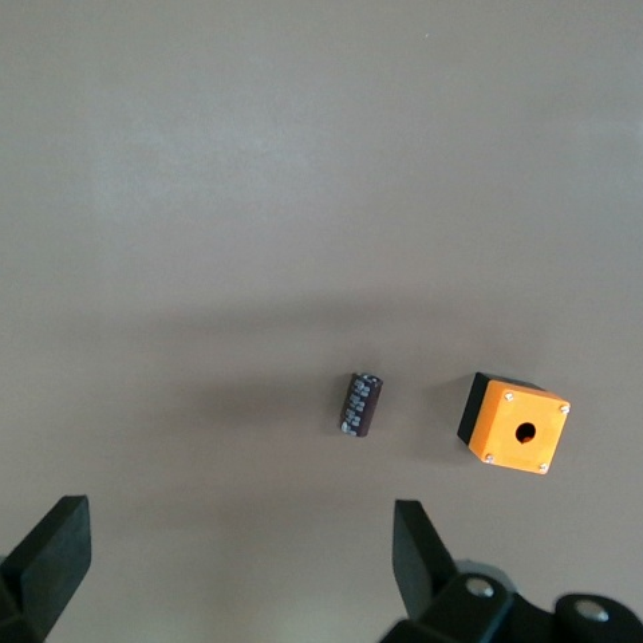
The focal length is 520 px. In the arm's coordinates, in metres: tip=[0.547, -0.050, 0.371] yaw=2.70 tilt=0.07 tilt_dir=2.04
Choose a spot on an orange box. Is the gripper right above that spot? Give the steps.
Orange box: pixel (513, 425)
Going straight down, the gripper lands at: (246, 324)
Offset right in the image ≈ 0.262 m
Offset up in the image ≈ -0.098 m
Image right, in the arm's axes = (cos(yaw), sin(yaw)) = (cos(2.70), sin(2.70)) = (-0.904, 0.427)
Image up, in the arm's axes = (-sin(yaw), cos(yaw)) = (-0.427, -0.904)
Move = offset right · image right + offset up · image up = 0.262 · (-0.904, 0.427) + (-0.098) · (-0.427, -0.904) = (-0.195, 0.200) m
New position = tip + move = (0.547, -0.050) + (-0.195, 0.200) = (0.352, 0.150) m
Length of the move = √((-0.195)² + 0.200²) = 0.279 m
Lined up (within 0.02 m)? 0.279 ≥ 0.02, so no
